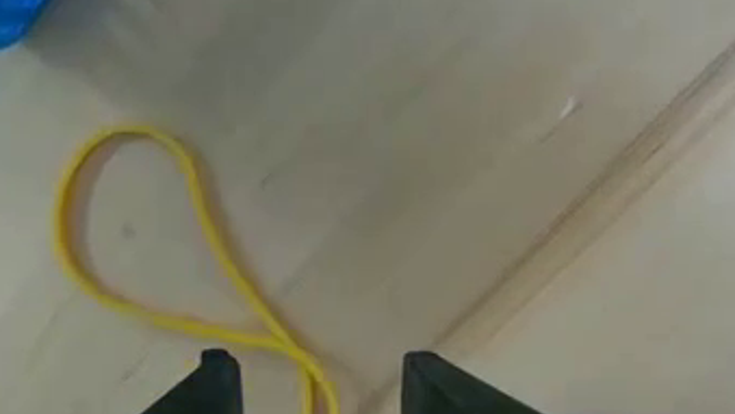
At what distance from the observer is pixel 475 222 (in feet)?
0.483

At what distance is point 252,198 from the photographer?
0.485ft

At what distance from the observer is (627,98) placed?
143mm

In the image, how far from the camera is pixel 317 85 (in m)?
0.144

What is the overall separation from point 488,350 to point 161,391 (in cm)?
7.4

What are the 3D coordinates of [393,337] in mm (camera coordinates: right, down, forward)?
(5, 28, 151)

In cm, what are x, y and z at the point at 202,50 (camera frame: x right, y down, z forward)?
(-3.4, -3.2, 14.4)

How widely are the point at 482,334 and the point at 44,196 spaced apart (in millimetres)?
100

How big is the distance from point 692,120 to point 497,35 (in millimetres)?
40

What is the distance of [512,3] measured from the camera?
14.1 cm

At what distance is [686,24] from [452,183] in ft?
0.165

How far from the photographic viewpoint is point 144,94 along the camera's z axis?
0.477 ft

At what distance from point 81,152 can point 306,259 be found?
54 mm

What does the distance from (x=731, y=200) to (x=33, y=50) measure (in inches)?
5.66

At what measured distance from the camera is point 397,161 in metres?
0.146

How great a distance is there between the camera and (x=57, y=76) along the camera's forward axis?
145mm

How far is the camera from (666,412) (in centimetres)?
15.2

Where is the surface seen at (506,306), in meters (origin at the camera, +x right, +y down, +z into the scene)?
(0.028, 0.021, 0.150)
